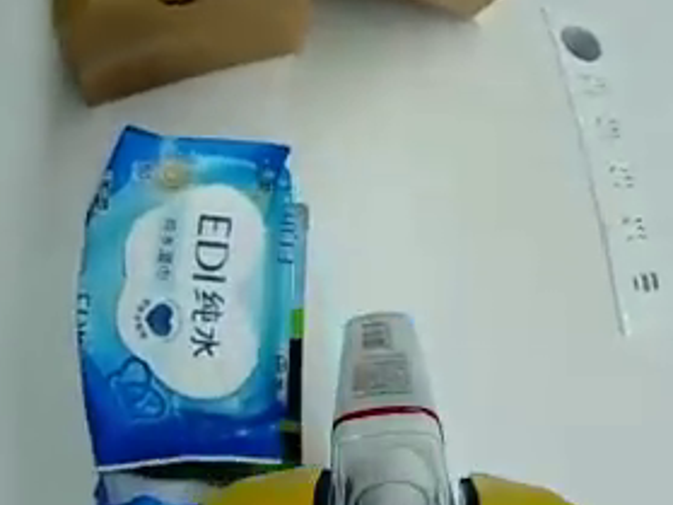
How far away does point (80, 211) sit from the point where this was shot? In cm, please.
29.4 cm
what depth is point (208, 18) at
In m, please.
0.275 m
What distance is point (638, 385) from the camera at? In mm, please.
306 mm
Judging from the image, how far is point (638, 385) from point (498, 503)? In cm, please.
28.4 cm
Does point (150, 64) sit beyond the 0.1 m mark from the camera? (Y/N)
Y
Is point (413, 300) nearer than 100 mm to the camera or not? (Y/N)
N
